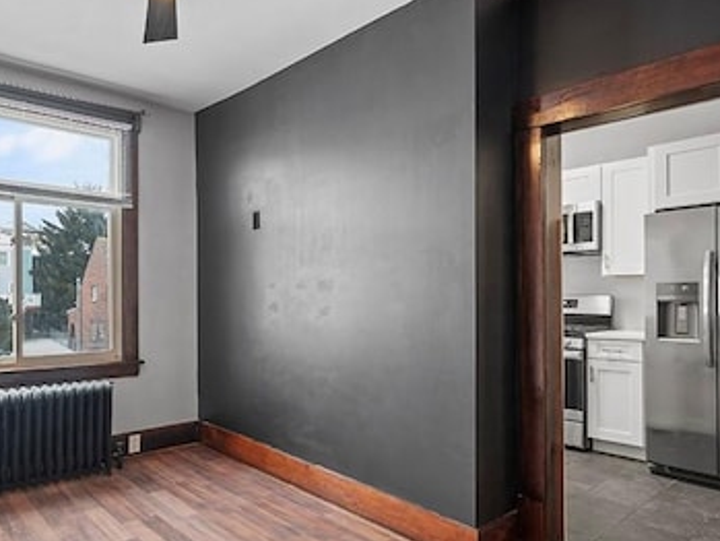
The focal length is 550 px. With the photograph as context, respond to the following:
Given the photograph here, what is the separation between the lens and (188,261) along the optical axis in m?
4.46

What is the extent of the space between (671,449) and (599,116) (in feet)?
8.58

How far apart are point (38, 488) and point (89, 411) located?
556 millimetres

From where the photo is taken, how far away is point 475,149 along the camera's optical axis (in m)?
2.67

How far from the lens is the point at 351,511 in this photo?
3.07 m

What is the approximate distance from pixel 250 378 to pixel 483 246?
2.06m

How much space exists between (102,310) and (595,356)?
12.9 ft

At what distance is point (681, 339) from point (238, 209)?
3271 mm

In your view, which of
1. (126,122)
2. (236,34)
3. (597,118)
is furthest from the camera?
(126,122)

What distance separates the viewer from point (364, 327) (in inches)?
123

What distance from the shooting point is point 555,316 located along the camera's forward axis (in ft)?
9.30

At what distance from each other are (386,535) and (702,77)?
245 cm

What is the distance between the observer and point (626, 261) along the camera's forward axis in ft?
16.3

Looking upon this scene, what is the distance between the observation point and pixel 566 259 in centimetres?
555

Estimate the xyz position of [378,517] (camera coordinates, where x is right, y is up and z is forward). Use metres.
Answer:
(0.08, -1.33, 2.92)

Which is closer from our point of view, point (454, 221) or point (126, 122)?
point (454, 221)

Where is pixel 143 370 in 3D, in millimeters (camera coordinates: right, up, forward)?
(-1714, -791, 4096)

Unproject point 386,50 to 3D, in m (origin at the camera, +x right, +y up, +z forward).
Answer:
(0.12, 1.18, 3.08)

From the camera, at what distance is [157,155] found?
4.27m

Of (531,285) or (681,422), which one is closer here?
(531,285)

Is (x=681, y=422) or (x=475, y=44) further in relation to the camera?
(x=681, y=422)

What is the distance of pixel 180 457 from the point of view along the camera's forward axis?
3967 millimetres

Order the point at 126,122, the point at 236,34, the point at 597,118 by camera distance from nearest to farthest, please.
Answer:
the point at 597,118 → the point at 236,34 → the point at 126,122
